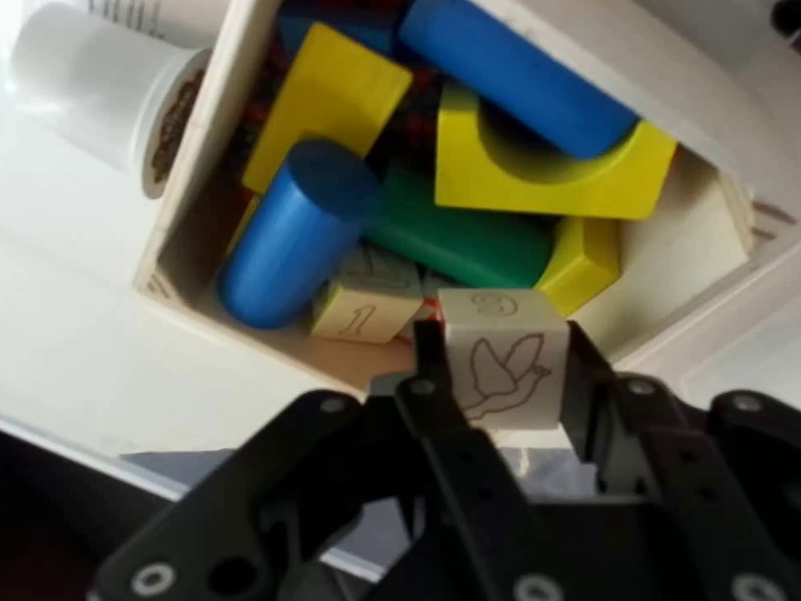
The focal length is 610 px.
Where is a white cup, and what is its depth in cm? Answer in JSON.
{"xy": [78, 83], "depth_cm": 16.9}
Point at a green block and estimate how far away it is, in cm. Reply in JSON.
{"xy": [456, 234], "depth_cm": 19.4}
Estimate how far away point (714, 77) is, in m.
0.16
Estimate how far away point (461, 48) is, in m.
0.15
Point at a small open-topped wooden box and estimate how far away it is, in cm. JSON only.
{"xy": [690, 225], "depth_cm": 16.5}
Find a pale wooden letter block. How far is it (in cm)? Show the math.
Pixel: (506, 376)
Edges: (504, 290), (504, 431)
Size in the image = 431 − 290 = 141 px
Real size ≈ 3.7 cm
Depth = focal length × real size / size in the image = 610 × 3.7 / 141 = 16.0 cm
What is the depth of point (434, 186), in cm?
19.3
